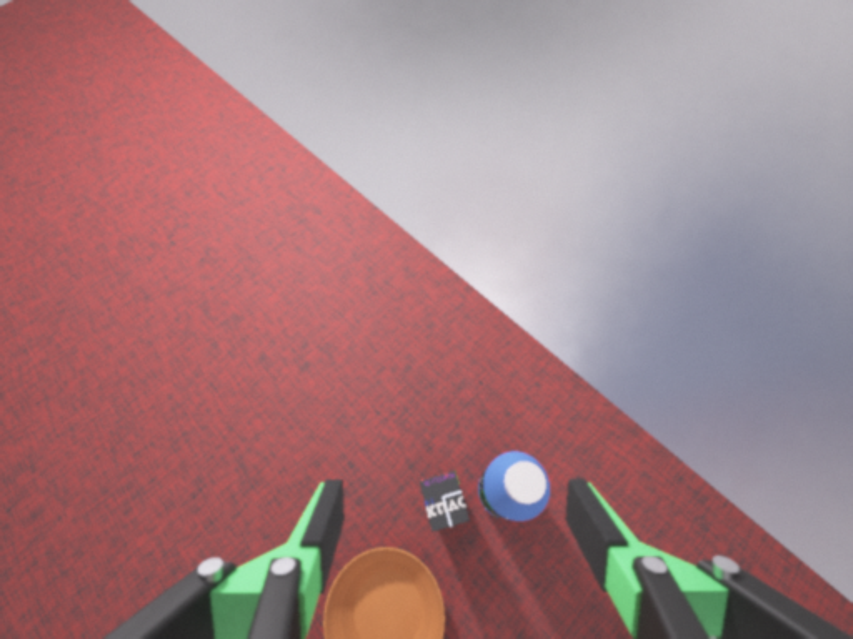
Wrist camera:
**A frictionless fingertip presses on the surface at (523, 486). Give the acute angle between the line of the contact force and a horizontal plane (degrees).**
90°

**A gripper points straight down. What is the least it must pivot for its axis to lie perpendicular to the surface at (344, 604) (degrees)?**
48°

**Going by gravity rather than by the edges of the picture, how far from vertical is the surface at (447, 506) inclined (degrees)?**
90°

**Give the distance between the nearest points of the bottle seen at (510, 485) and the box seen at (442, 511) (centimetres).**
2.0cm

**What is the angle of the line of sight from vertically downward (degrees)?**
25°

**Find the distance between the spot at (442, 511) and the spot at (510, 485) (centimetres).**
6.9cm

